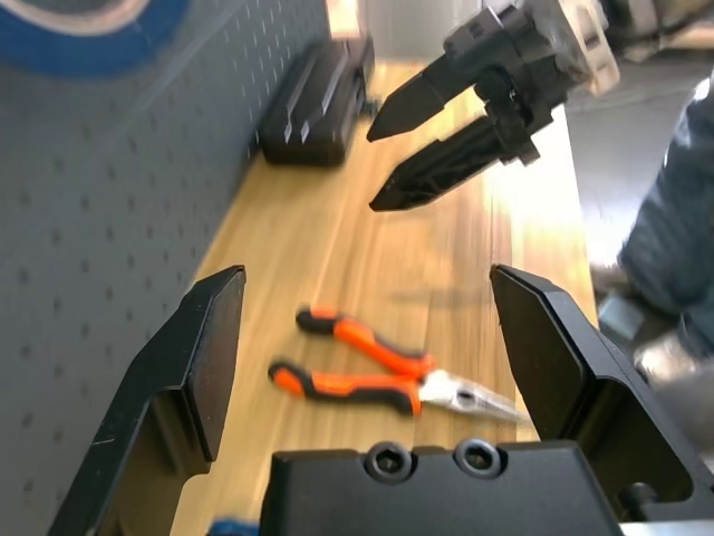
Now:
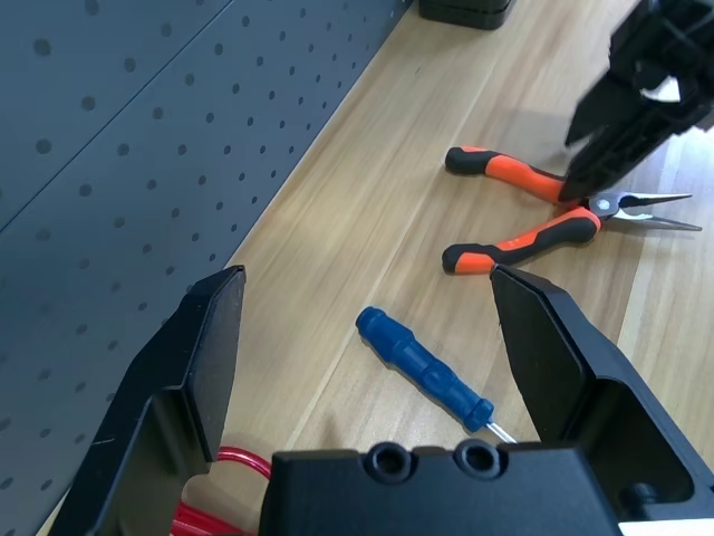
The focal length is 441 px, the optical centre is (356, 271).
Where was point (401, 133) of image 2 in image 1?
[265, 289]
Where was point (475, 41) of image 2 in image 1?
[323, 184]
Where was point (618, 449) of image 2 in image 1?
on the gripper
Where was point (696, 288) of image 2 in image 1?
hidden
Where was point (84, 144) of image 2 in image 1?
out of view
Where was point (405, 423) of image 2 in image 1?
out of view
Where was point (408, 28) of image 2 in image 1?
[257, 182]
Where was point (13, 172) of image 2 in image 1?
out of view
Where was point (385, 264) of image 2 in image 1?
[271, 442]
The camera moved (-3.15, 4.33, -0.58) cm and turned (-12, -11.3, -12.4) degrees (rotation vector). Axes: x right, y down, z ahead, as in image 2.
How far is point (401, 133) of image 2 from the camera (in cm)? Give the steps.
In image 1: (265, 289)
Lens distortion: small
Without the rotation = (265, 289) rotated by (12, 11.3, 12.4) degrees = (360, 186)
Parallax in y = 186 - 133 = 53 px
Pixels from centre = 186 - 271 = -85 px
Depth = (focal length * move down - pixels from centre * move ahead) / parallax = (441 * 4.33 - (-85) * (-0.58)) / 53 = (1909.53 - 49.3) / 53 = 1860.23 / 53 = 35.1 cm
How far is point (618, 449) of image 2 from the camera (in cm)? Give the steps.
In image 1: it moves with the camera, so can't triangulate
Estimated depth ≈ 8.1 cm
